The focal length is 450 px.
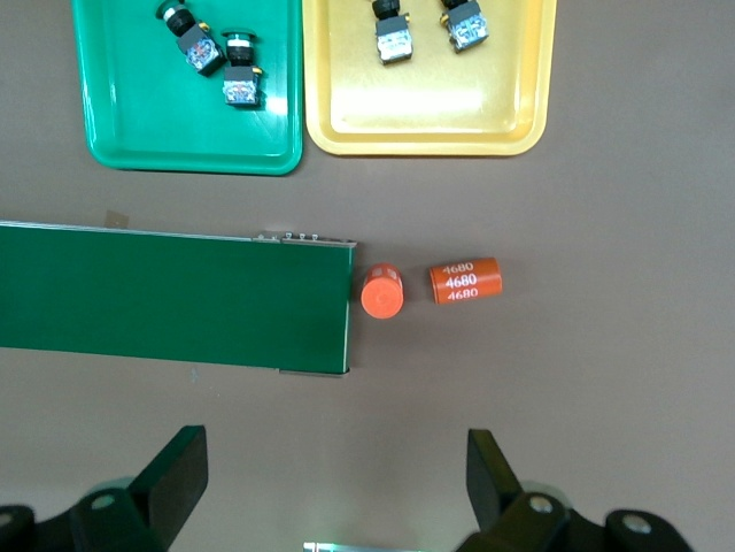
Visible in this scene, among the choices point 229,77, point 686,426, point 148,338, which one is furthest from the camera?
point 686,426

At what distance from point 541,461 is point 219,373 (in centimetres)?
46.2

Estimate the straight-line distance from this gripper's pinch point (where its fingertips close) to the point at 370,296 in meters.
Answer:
0.32

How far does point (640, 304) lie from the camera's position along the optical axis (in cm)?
55.7

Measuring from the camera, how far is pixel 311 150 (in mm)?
531

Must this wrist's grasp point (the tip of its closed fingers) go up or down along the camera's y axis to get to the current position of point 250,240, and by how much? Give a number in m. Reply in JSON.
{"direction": "up", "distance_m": 0.100}

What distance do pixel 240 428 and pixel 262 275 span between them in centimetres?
25.8

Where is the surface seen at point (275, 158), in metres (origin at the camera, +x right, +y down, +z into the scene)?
(-0.113, -0.142, 0.526)

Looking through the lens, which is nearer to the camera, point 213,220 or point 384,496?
point 213,220

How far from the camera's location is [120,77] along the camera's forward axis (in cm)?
51.9

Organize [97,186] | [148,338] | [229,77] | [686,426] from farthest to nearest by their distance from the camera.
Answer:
1. [686,426]
2. [97,186]
3. [148,338]
4. [229,77]

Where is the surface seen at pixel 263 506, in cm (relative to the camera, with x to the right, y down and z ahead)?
(-15.9, 33.9, 65.6)

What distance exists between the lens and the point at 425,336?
581 mm

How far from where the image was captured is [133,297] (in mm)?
508

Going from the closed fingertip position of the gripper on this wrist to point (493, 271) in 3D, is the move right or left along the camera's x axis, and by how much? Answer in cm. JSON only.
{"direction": "right", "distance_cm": 15.5}

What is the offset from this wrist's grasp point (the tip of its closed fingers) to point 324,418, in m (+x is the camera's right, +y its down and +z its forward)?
(-0.053, 0.134, 0.452)

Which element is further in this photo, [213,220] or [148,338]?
[213,220]

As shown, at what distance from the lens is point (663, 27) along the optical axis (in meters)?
0.48

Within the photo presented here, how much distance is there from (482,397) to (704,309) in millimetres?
299

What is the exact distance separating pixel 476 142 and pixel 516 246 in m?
0.14

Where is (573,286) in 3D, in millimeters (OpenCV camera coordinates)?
(255, 11, 556)

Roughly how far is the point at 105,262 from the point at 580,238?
56.0 cm

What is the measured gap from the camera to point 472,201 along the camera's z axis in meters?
0.54

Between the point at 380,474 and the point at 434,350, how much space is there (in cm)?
20.4

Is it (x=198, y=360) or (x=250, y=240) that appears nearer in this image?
(x=250, y=240)

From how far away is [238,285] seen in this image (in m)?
0.50

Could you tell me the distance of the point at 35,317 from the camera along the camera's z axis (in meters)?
0.52
